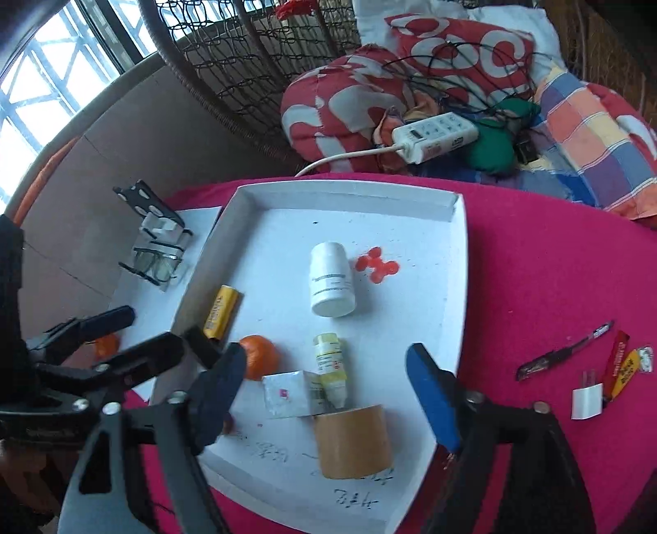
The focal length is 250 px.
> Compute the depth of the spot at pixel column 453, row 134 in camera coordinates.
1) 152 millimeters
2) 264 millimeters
2
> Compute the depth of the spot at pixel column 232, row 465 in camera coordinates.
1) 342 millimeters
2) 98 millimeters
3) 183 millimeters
3
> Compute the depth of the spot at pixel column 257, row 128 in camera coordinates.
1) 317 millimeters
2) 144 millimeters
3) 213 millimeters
1
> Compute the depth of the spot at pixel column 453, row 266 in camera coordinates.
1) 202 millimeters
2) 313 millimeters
1
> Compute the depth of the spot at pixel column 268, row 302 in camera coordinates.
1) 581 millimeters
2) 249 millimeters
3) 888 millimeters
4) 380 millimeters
2
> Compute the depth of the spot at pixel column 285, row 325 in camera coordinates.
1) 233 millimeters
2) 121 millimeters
1
